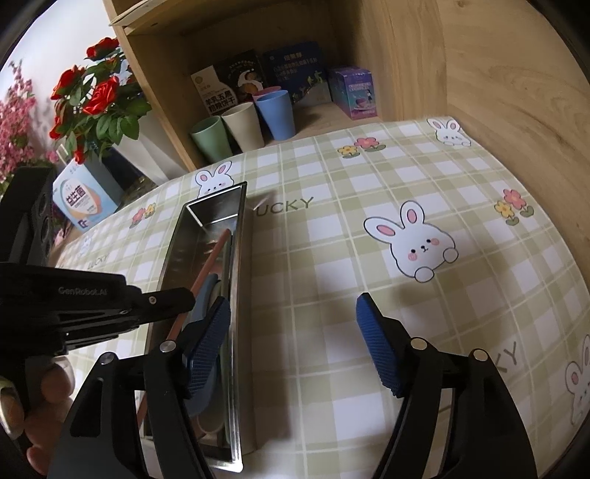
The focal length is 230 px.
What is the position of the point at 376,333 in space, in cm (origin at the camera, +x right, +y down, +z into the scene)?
(3.6, 3.8, 8.7)

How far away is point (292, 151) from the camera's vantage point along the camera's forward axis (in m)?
0.370

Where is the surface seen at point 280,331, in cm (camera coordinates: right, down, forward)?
(-0.9, 7.2, 18.2)

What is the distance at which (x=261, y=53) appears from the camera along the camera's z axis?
453 millimetres

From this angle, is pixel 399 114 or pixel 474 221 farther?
pixel 399 114

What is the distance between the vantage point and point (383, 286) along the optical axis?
182 mm

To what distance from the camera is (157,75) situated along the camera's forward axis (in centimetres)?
28.1

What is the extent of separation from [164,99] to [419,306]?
0.486m

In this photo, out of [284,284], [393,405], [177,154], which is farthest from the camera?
[177,154]

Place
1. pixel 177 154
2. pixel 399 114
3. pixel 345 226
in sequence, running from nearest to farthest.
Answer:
1. pixel 345 226
2. pixel 399 114
3. pixel 177 154

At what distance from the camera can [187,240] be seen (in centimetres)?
26.4

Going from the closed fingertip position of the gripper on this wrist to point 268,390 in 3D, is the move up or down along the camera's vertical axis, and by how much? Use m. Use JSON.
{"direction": "down", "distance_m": 0.077}

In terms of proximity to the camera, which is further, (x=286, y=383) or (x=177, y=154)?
(x=177, y=154)

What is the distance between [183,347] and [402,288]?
170mm

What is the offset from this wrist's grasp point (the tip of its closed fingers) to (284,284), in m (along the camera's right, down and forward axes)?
(-0.007, 0.000, 0.081)

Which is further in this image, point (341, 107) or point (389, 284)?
point (341, 107)

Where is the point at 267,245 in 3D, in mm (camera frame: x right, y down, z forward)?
(-25, 0, 247)

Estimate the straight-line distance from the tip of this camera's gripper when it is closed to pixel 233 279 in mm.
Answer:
69

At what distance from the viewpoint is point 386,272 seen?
0.189 metres

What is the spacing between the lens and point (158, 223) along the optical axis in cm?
35.3

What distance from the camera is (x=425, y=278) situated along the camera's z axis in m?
0.173

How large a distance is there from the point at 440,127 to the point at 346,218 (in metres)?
0.295

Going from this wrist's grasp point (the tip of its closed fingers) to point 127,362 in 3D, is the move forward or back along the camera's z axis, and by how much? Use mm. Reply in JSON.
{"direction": "back", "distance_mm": 67}

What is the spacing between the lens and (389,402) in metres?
0.122

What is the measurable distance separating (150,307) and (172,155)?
0.408m

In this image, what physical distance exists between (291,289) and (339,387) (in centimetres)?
9.7

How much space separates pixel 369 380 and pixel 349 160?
0.931ft
